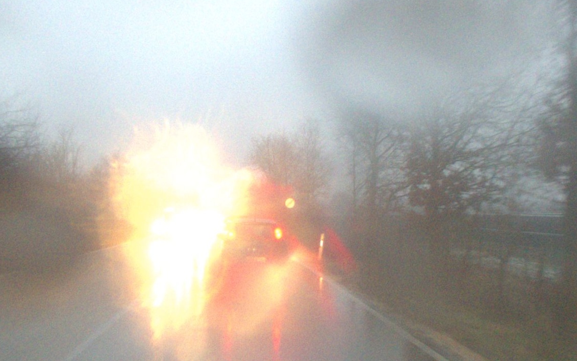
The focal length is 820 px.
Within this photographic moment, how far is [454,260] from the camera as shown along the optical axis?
27.4 metres

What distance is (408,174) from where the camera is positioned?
3055 centimetres

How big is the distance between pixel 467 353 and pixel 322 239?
19463mm

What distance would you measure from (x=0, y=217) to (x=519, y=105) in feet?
70.8

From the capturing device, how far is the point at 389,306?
14.4 metres

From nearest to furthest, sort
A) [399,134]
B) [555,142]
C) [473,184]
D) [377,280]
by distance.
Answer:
[555,142] < [377,280] < [473,184] < [399,134]

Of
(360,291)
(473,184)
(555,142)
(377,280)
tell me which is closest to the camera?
(555,142)

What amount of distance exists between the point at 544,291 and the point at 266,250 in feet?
21.1

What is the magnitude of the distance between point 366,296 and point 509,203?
22.9 ft

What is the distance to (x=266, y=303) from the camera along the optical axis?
750 inches

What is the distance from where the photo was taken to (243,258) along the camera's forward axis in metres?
19.1

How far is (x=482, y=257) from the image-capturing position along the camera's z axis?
27.0 m

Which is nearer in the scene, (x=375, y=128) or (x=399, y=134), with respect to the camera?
(x=399, y=134)

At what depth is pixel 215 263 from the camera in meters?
19.0

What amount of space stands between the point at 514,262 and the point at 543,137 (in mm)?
8203

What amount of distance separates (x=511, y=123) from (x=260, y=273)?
11.5 m

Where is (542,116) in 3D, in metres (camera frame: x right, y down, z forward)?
(5.48, -1.31, 18.12)

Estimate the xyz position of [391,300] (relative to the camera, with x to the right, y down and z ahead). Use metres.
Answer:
(1.94, 2.15, 15.49)

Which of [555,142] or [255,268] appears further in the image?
[255,268]

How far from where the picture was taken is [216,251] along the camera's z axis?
62.6 feet

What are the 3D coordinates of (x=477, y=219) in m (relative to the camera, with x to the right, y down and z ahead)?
(6.14, 1.23, 27.07)

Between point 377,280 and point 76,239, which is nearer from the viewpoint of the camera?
point 377,280

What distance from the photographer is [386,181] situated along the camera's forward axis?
3691 centimetres
